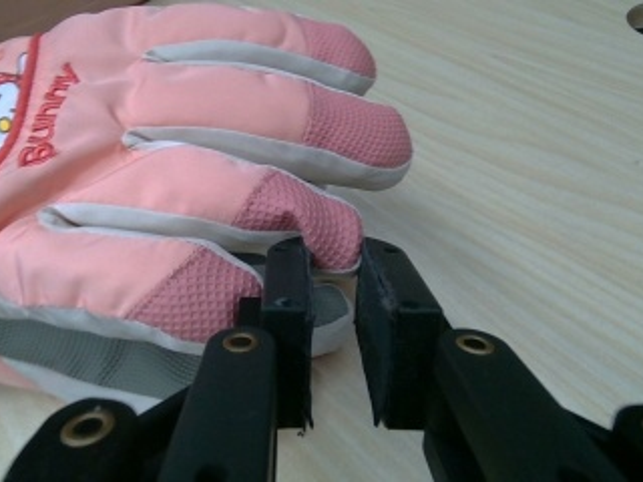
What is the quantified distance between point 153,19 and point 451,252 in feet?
0.47

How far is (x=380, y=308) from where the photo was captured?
0.272 feet

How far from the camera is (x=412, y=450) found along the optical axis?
0.15 m

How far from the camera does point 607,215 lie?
0.20m

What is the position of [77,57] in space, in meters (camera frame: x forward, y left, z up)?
(0.114, 0.067, 0.050)

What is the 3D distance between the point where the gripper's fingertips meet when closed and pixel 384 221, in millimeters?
97

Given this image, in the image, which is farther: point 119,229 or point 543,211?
point 543,211

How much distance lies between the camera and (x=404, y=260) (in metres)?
0.09

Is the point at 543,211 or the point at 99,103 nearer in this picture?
the point at 99,103

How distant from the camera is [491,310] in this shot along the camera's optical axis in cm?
17.6

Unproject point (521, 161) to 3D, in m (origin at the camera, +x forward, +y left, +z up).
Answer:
(0.218, -0.096, 0.038)

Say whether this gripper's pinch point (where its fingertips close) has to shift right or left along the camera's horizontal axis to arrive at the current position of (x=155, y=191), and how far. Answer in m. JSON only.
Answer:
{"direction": "left", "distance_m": 0.036}

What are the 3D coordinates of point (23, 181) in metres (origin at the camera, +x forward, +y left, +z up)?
(0.094, 0.068, 0.014)

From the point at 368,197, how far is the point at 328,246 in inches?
4.51

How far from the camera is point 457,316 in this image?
0.576 ft

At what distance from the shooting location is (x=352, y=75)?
4.99 inches

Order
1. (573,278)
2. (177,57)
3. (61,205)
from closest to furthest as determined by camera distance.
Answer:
(61,205) < (177,57) < (573,278)

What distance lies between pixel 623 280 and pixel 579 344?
36 mm

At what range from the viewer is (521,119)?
23.5 centimetres

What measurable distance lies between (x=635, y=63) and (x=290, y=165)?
0.24 metres

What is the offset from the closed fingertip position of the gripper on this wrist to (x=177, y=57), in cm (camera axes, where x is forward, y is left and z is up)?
(0.2, 3.9, 5.8)

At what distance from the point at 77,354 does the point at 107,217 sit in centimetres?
6.5

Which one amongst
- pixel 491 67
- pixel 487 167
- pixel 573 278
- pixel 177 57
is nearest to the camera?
pixel 177 57

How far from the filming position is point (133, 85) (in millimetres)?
108

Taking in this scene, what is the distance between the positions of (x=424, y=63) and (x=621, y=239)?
0.15 m

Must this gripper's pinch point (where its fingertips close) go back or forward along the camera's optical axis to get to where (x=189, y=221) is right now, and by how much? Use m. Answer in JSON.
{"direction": "back", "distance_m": 0.020}

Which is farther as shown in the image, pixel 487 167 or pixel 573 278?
pixel 487 167
